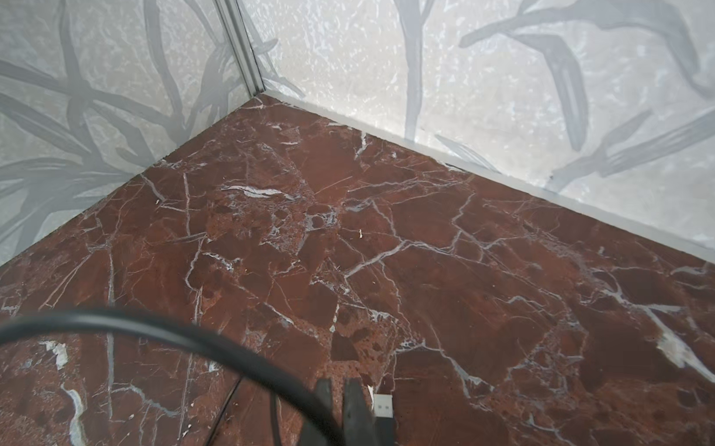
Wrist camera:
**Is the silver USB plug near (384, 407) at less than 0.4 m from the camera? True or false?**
true

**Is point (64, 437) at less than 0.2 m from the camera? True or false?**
false

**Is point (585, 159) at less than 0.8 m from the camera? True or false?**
true

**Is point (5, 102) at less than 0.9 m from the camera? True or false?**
true

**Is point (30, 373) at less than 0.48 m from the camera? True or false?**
true

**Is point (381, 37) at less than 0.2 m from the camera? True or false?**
false

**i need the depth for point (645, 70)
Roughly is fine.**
0.28 m

